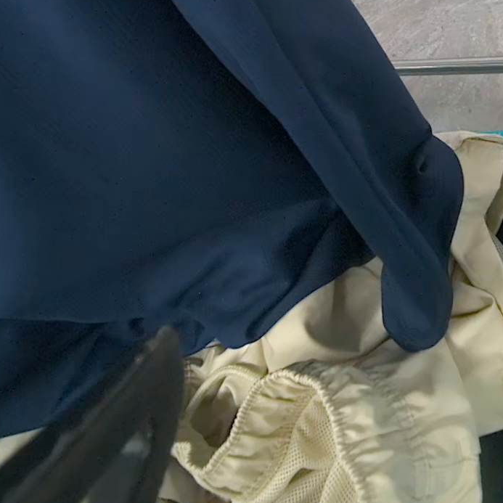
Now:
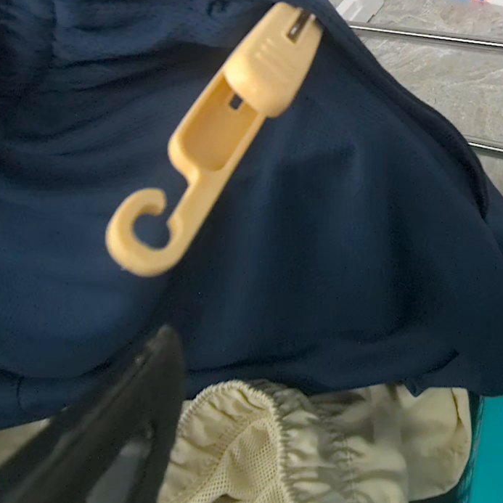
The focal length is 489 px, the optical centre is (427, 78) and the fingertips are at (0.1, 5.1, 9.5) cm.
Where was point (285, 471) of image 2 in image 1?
[344, 448]
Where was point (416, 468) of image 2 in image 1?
[481, 402]
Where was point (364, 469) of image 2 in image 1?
[428, 421]
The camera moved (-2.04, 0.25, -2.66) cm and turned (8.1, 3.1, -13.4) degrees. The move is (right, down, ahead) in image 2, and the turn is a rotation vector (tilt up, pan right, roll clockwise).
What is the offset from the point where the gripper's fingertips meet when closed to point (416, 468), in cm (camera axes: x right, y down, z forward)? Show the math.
Match in image 1: (481, 402)
Lens distortion: small, but non-square pixels can throw off triangulation
Estimated depth ≈ 26.5 cm
Right of the camera ≈ -0.6 cm
Down from the camera ≈ 19.8 cm
Offset = (right, down, depth) - fingertips = (-0.6, 19.8, 26.5) - (0.1, 5.1, 9.5) = (-0.7, 14.7, 17.0) cm
Would closing now pinch that exact spot? no
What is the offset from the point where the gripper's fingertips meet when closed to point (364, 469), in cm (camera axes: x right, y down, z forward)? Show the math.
Match in image 1: (428, 421)
Lens distortion: small, but non-square pixels can throw off triangulation
Estimated depth ≈ 23.8 cm
Right of the camera ≈ -3.0 cm
Down from the camera ≈ 17.8 cm
Offset = (right, down, depth) - fingertips = (-3.0, 17.8, 23.8) - (0.1, 5.1, 9.5) = (-3.1, 12.7, 14.3) cm
Would closing now pinch that exact spot? no
